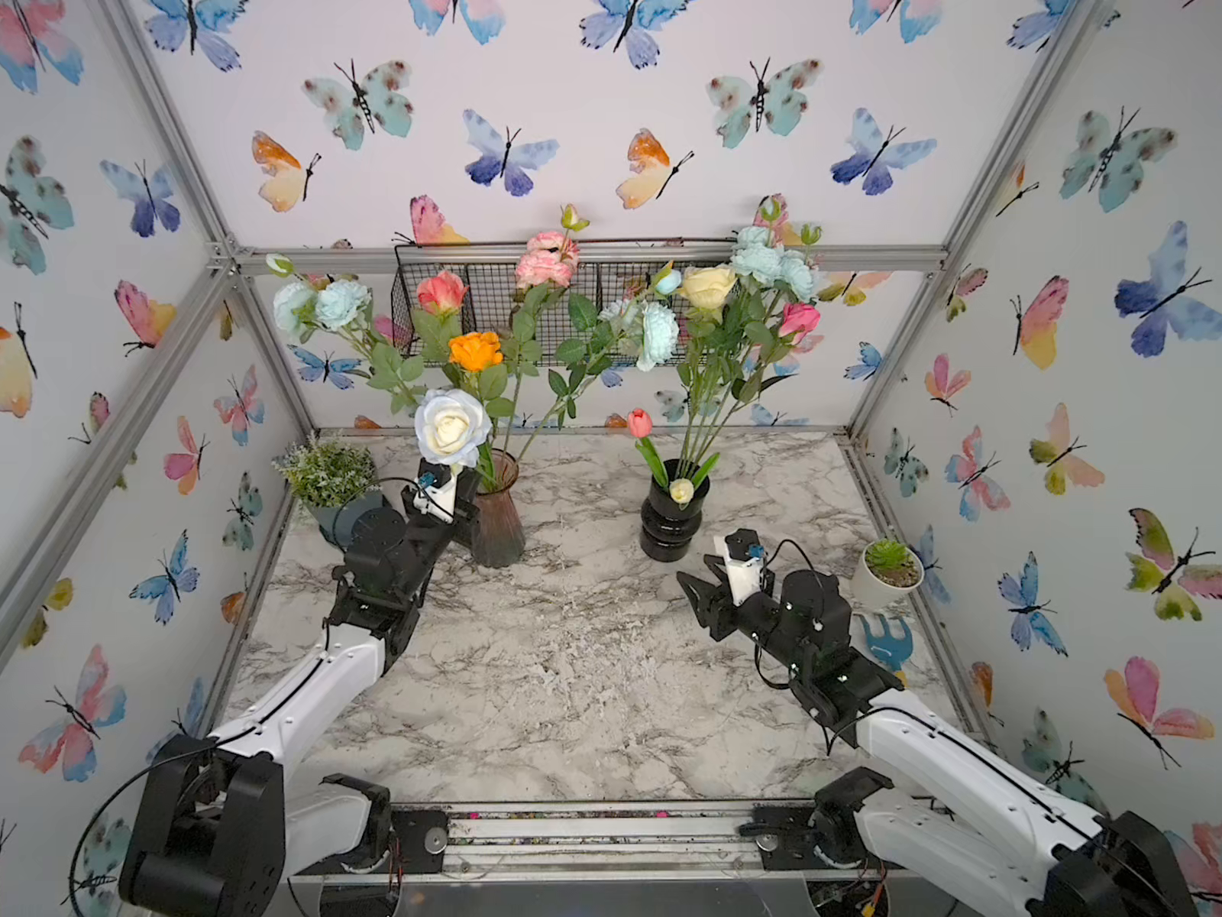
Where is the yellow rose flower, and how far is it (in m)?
(706, 287), 0.785 m
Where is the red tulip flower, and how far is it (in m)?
(641, 423), 0.823 m
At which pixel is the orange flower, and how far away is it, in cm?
(476, 351), 81.4 cm
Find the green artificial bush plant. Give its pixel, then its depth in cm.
(327, 474), 93.4 cm
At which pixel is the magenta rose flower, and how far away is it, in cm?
(800, 319), 78.2 cm
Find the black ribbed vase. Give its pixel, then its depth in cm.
(674, 503), 78.8 cm
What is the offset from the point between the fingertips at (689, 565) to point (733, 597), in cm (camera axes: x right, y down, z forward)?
3.2, 2.7, -9.9
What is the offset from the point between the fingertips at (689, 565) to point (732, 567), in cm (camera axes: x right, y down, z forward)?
2.8, -1.2, -10.9
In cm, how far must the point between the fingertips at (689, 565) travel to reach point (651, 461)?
17.7
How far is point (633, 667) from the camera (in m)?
0.908
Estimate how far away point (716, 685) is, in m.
0.888
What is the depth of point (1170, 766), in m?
0.625
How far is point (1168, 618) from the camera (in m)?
0.623
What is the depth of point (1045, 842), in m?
0.430
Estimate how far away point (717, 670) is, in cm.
90.4
